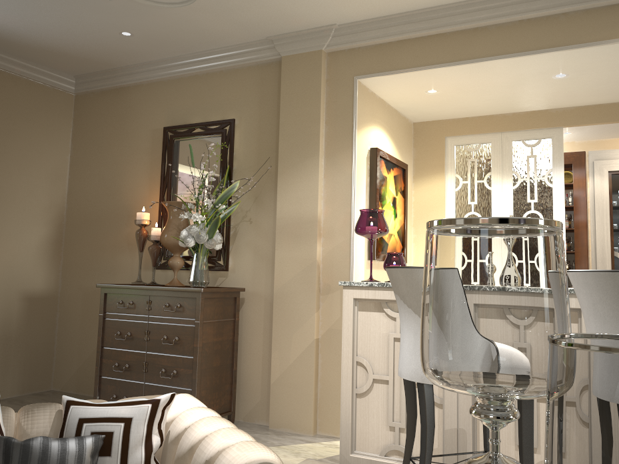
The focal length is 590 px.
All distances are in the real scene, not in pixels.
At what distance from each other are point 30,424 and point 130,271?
2.80m

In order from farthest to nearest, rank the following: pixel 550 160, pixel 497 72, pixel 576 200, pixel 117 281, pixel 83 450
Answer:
pixel 576 200, pixel 117 281, pixel 550 160, pixel 497 72, pixel 83 450

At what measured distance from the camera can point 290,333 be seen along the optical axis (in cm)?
348

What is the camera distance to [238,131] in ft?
12.6

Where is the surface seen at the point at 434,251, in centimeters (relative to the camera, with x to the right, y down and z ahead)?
(21, 3, 101)

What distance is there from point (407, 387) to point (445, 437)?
528 mm

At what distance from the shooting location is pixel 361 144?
3529 mm

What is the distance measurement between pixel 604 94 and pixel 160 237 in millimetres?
2904

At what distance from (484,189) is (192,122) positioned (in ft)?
6.85

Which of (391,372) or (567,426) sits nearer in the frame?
(567,426)

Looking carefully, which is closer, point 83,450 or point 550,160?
point 83,450

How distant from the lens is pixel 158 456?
153cm

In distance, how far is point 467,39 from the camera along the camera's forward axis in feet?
10.4

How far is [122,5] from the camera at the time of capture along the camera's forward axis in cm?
327

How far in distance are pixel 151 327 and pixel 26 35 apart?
204cm

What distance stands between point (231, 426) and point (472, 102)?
10.1ft

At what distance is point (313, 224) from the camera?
136 inches

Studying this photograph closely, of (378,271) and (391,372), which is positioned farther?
(378,271)

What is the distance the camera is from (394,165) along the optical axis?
12.9ft

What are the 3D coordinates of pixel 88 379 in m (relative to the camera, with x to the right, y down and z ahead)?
(-1.59, 1.06, 4.28)

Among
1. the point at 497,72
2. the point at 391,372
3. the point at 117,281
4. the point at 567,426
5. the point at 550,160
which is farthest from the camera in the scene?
the point at 117,281

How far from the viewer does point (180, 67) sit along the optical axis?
4071mm

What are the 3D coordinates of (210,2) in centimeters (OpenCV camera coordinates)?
(-55, -127, 320)
